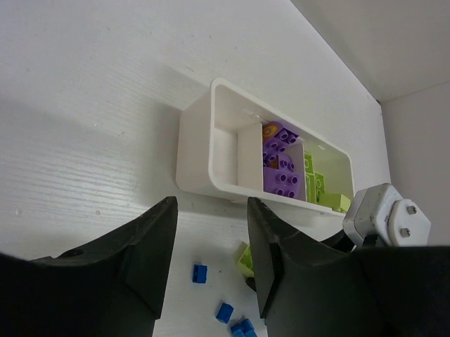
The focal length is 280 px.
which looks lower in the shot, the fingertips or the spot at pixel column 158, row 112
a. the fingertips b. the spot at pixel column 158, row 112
a.
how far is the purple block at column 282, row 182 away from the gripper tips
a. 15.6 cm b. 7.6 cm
a.
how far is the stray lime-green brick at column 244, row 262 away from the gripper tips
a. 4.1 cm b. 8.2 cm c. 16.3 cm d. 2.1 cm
c.
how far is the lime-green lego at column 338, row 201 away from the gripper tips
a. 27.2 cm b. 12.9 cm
a.
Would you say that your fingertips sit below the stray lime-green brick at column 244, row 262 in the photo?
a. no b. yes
a.
